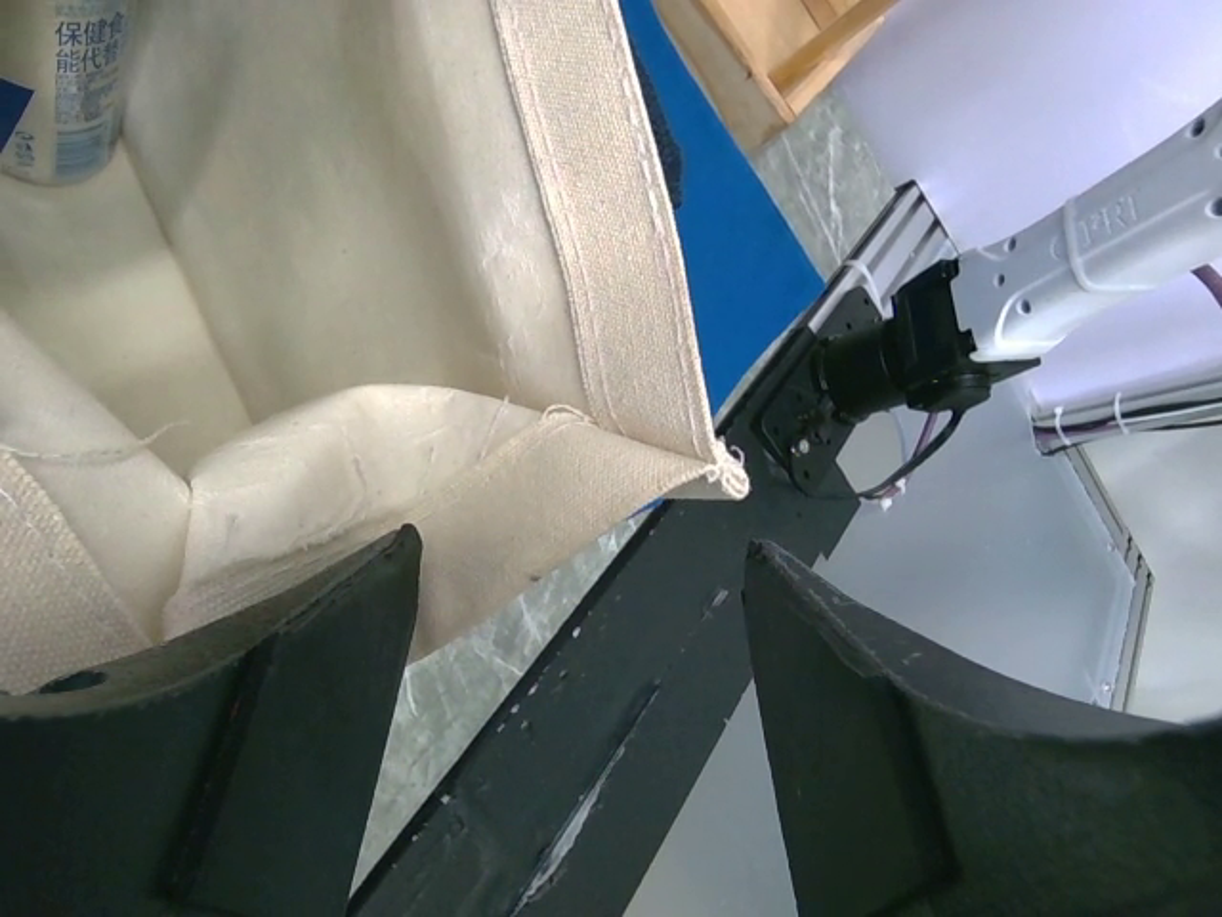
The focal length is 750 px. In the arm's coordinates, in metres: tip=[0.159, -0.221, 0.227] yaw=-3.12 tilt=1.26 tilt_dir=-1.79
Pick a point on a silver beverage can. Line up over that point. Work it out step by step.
Silver beverage can: at (65, 48)
Spot straight below the gripper: (578, 552)
Gap right in the image ≈ -0.112 m
Gap up in the image ≈ 0.159 m
Image right, in the arm's axes = (cos(yaw), sin(yaw)) = (cos(-3.12), sin(-3.12)) = (-1.000, -0.022)
Image up, in the arm's axes = (-sin(yaw), cos(yaw)) = (0.022, -1.000)
Move = gap right · image right + gap up · image up = -0.112 · (-1.000, -0.022) + 0.159 · (0.022, -1.000) = (0.115, -0.157) m
Goal = tip + move = (0.159, -0.221) + (0.115, -0.157) = (0.274, -0.378) m
Length of the move = √(0.115² + (-0.157)²) = 0.195 m
Lined up before moving (within 0.02 m)? 0.195 ≥ 0.02, so no
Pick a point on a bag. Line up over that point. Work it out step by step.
Bag: at (363, 291)
Spot straight below the gripper: (578, 552)
Gap right in the image ≈ -0.021 m
Gap up in the image ≈ 0.095 m
Image right, in the arm's axes = (cos(yaw), sin(yaw)) = (cos(-3.12), sin(-3.12)) = (-1.000, -0.022)
Image up, in the arm's axes = (-sin(yaw), cos(yaw)) = (0.022, -1.000)
Move = gap right · image right + gap up · image up = -0.021 · (-1.000, -0.022) + 0.095 · (0.022, -1.000) = (0.023, -0.095) m
Goal = tip + move = (0.159, -0.221) + (0.023, -0.095) = (0.182, -0.316) m
Length of the move = √(0.023² + (-0.095)²) = 0.098 m
Lined up before moving (within 0.02 m)? 0.098 ≥ 0.02, so no
